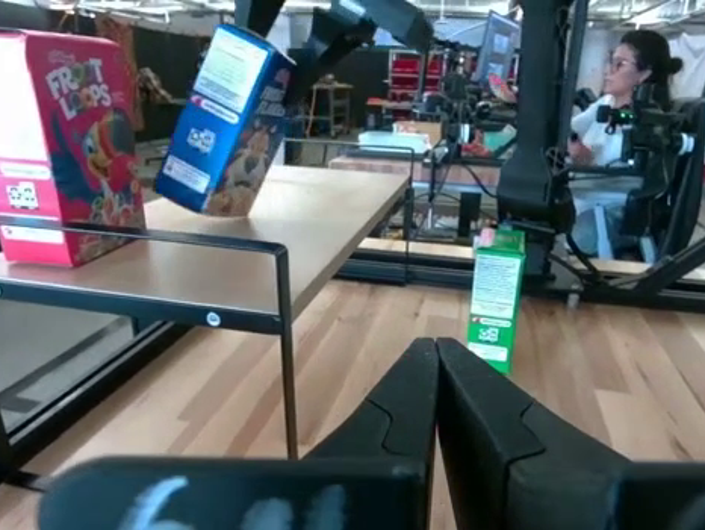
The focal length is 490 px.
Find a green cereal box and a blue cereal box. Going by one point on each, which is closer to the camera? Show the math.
Green cereal box: at (501, 243), depth: about 44.4 cm
Blue cereal box: at (229, 135), depth: about 33.0 cm
Depths: 33.0 < 44.4
Answer: blue cereal box
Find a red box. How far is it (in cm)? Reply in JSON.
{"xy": [47, 85], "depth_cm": 24.3}
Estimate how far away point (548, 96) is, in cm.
53.6
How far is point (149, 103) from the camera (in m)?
4.711
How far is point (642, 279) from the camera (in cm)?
62.0
